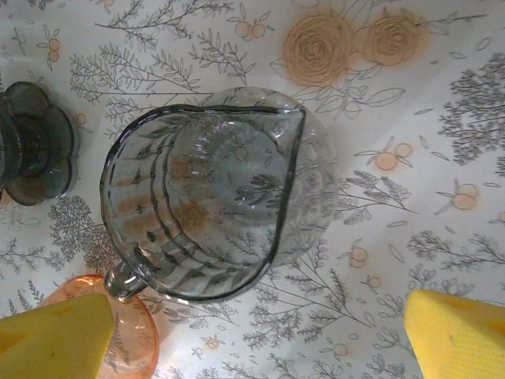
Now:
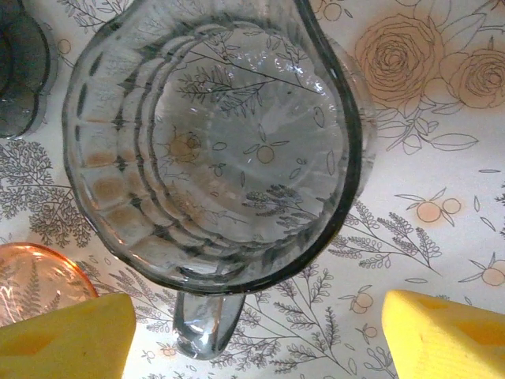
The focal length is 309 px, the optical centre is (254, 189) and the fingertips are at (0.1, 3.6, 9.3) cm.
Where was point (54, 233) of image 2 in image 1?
[103, 264]
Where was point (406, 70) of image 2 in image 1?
[328, 54]
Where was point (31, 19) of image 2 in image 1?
[55, 107]
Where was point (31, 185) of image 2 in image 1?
[79, 230]
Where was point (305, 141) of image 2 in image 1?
[267, 134]
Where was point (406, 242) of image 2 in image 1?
[377, 192]
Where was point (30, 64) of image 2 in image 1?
[61, 139]
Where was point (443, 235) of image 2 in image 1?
[406, 177]
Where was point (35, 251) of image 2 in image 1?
[91, 281]
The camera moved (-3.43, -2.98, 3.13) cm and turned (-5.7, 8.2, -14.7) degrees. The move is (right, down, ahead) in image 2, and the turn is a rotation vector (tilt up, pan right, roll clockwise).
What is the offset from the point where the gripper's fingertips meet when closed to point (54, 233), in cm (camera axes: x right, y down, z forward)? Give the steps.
Match in image 1: (103, 264)
Lens distortion: small
Corrected for the turn = (103, 264) rotated by (5.7, -8.2, 14.7) degrees = (35, 188)
Shift in y = 188 - 233 = -45 px
Pixels from centre = 188 - 189 = -1 px
Depth = (focal length · move down - pixels from centre · move ahead) / shift = (309 · (-2.98) - (-1) · 3.13) / (-45) = (-920.82 - (-3.13)) / (-45) = -917.69 / (-45) = 20.4 cm
Right of the camera ≈ -13.4 cm
Down from the camera ≈ 2.9 cm
Offset = (right, down, depth) - fingertips = (-13.4, 2.9, 20.4) - (0.1, 3.6, 9.3) = (-13.5, -0.7, 11.1) cm
Between the fingers? no
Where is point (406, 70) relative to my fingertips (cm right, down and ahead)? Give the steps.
Match in image 1: (328, 54)
Lens distortion: small
Corrected for the turn = (328, 54) rotated by (5.7, -8.2, 14.7) degrees = (321, 39)
Shift in x = 321 - 406 = -85 px
Pixels from centre = 321 - 254 = 67 px
Depth = (focal length · move right - pixels from centre · move ahead) / shift = (309 · (-3.43) - 67 · 3.13) / (-85) = (-1059.87 - 209.71) / (-85) = -1269.58 / (-85) = 14.9 cm
Right of the camera = (x - centre x) · depth / focal length = (406 - 254) · 14.9 / 309 = 7.3 cm
Down from the camera = (y - centre y) · depth / focal length = (70 - 189) · 14.9 / 309 = -5.7 cm
Offset = (right, down, depth) - fingertips = (7.3, -5.7, 14.9) - (0.1, 3.6, 9.3) = (7.2, -9.3, 5.6) cm
Between the fingers? no
